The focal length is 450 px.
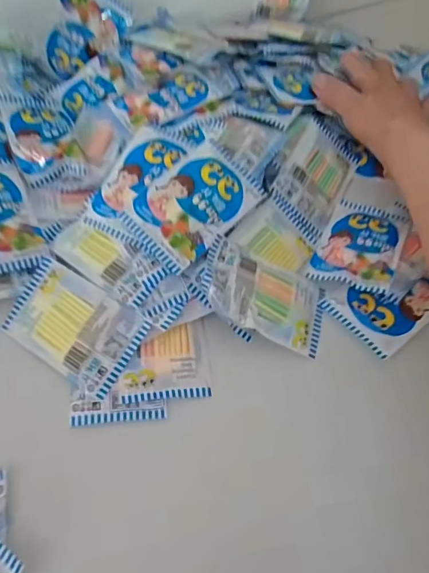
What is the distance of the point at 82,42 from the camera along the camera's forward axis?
1.430 ft

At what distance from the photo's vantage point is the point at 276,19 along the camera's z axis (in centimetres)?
53.7

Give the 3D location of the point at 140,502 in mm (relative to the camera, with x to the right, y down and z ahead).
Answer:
(-50, 146, 307)

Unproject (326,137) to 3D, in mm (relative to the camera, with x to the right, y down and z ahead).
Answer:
(107, -142, 427)

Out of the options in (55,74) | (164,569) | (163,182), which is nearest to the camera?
(164,569)

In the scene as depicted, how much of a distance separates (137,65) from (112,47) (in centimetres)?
5.5

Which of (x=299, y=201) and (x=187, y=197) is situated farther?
(x=299, y=201)

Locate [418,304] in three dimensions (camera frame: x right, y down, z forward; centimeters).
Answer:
(16.1, 1.4, 35.7)

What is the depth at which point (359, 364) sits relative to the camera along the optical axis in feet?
1.078

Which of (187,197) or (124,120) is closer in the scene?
(187,197)

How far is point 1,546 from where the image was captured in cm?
25.9

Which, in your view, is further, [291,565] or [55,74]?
[55,74]

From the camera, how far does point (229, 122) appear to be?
1.251 feet

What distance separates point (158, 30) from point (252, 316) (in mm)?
325

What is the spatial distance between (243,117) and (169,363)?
0.718 ft

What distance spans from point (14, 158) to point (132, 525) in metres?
0.297

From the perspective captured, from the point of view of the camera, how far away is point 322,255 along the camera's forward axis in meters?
0.376

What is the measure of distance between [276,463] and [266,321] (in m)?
0.100

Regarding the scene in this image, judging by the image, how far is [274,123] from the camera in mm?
390

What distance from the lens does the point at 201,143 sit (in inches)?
14.31

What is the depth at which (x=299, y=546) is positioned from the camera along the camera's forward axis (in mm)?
301

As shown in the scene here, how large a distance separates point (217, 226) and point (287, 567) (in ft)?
0.780

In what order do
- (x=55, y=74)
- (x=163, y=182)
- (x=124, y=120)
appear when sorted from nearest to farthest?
(x=163, y=182)
(x=124, y=120)
(x=55, y=74)
